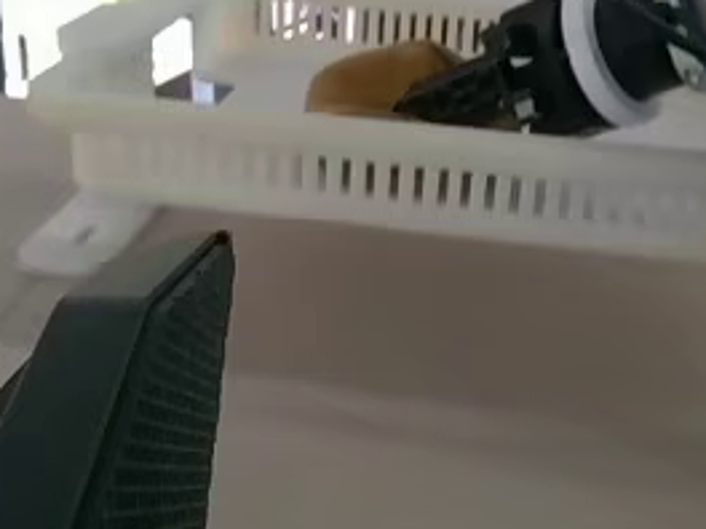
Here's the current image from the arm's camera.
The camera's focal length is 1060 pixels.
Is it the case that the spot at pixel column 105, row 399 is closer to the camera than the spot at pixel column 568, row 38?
Yes.
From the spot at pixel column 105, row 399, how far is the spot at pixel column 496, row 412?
About 13.7 in.
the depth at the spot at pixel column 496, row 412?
About 16.0 in.
